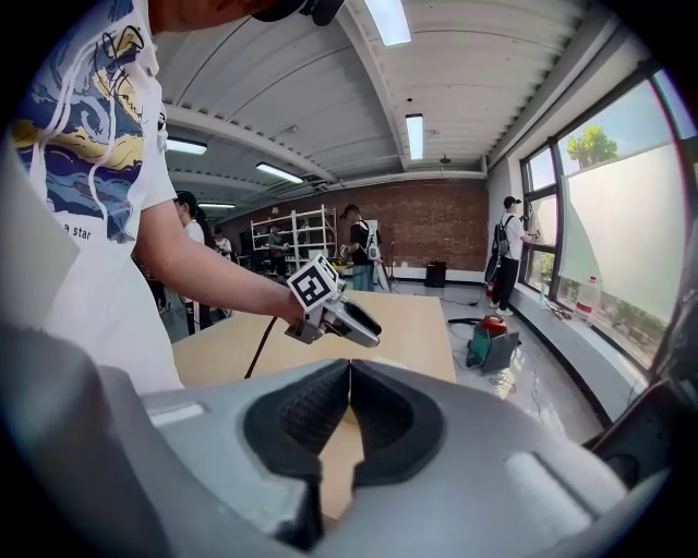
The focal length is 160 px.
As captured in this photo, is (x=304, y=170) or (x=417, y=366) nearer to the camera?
(x=417, y=366)

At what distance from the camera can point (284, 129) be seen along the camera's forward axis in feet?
6.229

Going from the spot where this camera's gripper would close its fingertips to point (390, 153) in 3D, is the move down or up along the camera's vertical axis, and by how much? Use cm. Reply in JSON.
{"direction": "up", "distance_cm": 258.3}

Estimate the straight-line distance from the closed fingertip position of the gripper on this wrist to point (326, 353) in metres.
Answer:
0.459

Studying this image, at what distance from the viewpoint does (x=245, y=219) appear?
5.480 m

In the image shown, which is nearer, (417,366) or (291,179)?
(417,366)

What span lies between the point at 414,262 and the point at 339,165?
2.965m

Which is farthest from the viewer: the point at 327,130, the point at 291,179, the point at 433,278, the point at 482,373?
the point at 433,278

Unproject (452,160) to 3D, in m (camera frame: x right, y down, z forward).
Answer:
(2.250, -2.592, 2.894)

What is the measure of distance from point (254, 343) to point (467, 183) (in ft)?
15.112

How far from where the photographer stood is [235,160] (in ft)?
8.166

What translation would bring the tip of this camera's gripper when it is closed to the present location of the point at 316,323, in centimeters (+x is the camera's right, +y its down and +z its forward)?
(-5.4, 3.0, 17.6)

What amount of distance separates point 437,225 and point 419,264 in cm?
105.5

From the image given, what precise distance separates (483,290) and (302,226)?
16.568 ft

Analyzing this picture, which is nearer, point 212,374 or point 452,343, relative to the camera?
point 212,374

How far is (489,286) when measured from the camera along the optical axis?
9.085 feet

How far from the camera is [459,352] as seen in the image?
147.0cm

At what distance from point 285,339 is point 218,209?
6918mm

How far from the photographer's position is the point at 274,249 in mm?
3746

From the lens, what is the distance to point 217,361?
1.421 feet

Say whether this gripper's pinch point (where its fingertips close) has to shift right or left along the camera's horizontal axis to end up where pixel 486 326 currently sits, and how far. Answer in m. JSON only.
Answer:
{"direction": "right", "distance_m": 1.176}

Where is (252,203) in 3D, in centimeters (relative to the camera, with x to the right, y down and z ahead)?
(-357.6, -265.6, 515.9)

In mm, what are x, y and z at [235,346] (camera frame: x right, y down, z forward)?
(-445, 267, 527)

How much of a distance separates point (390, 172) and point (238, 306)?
4.576 metres

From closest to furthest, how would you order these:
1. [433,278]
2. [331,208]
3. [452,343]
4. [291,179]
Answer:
[452,343]
[291,179]
[433,278]
[331,208]

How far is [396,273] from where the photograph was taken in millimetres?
4210

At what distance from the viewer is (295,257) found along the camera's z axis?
464.7 centimetres
